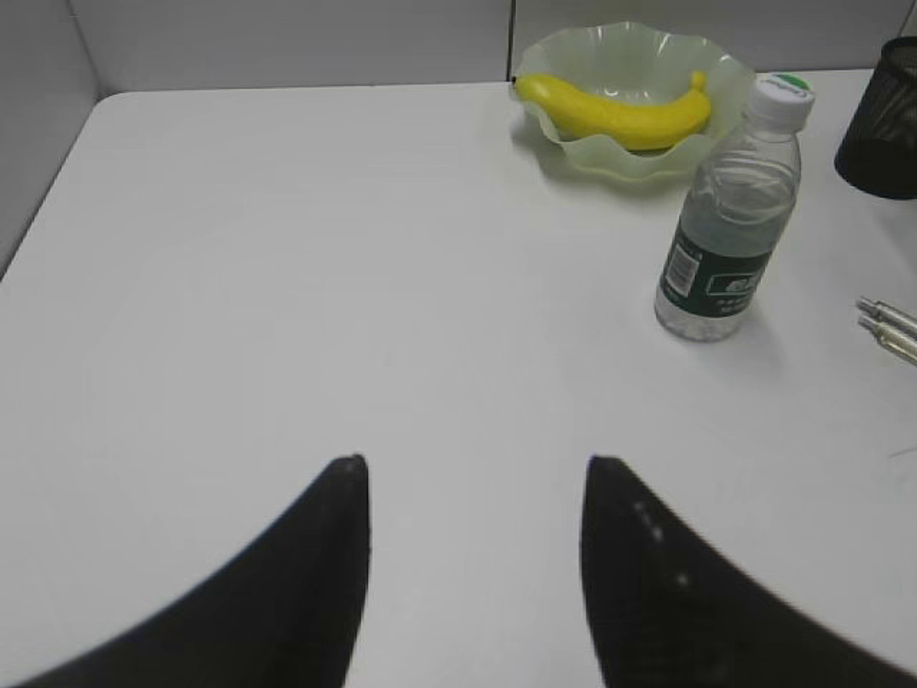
(1) Suppose a robot must pull the banana, not push it, so it lines up with the image centre. Which side of the banana should the gripper hold, left or right?
Solution: left
(2) Measuring distance in pixels from the image's bottom edge, which of the banana or the bottle located at (728, 214) is closer?
Solution: the bottle
(3) If y counts upward from the bottom of the image, does min(y of the banana, y of the bottle located at (728, 214)) equal the y of the banana?
Solution: no
